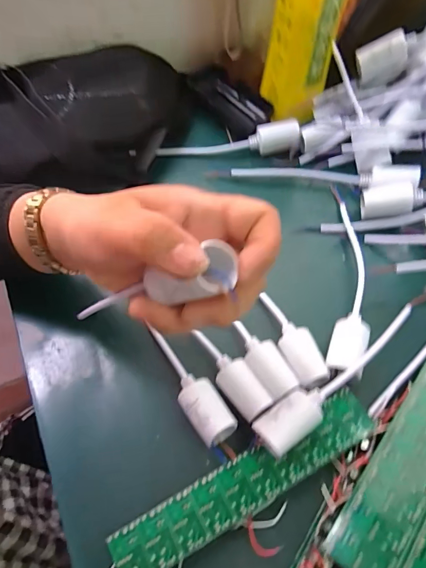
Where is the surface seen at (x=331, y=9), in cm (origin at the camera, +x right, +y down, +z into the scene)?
(10.4, -24.0, 36.2)

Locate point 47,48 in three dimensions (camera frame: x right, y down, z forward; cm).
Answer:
(-18.6, -25.9, 44.2)

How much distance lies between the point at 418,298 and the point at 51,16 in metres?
0.47

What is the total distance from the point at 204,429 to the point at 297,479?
72 mm

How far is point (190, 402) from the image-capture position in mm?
272

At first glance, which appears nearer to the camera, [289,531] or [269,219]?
[269,219]

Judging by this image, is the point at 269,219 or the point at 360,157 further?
the point at 360,157

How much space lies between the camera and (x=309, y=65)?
402mm

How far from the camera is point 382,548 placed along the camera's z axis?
21.7cm

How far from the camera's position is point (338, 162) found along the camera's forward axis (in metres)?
0.43

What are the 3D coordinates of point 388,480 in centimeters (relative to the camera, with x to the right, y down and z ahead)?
(11.3, 12.9, 23.9)

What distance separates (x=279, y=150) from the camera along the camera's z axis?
435 mm

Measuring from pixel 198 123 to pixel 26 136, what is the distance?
0.591 ft

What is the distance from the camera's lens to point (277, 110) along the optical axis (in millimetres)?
442

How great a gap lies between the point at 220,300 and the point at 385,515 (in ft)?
0.57

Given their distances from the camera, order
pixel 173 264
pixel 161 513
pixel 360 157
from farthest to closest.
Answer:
1. pixel 360 157
2. pixel 161 513
3. pixel 173 264

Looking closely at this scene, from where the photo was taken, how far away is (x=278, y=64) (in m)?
0.41

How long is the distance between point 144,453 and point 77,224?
0.19 m

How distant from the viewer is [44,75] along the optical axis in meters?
0.43

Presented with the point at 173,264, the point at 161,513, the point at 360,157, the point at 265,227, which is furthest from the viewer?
the point at 360,157

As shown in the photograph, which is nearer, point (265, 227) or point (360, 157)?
point (265, 227)

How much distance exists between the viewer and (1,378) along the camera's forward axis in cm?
96.7

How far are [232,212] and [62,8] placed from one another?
382 millimetres
